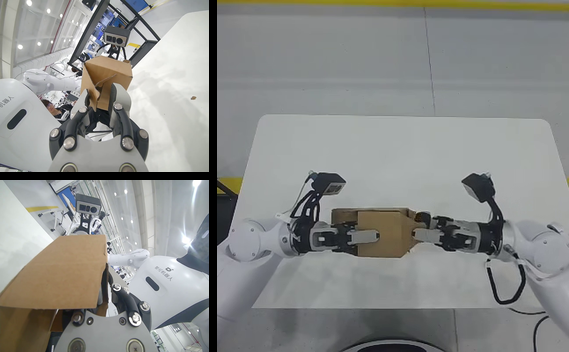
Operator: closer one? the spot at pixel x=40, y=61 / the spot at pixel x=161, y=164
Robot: The spot at pixel x=161, y=164
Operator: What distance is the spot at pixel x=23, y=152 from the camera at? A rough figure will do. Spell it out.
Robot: Twenty-two centimetres
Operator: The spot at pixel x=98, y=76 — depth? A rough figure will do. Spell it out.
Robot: Thirteen centimetres
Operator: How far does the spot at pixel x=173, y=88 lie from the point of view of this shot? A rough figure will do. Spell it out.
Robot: Twenty-seven centimetres
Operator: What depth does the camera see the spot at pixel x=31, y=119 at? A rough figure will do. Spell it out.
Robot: Twenty-six centimetres
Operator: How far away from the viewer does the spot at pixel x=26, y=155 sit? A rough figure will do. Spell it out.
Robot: Twenty-two centimetres
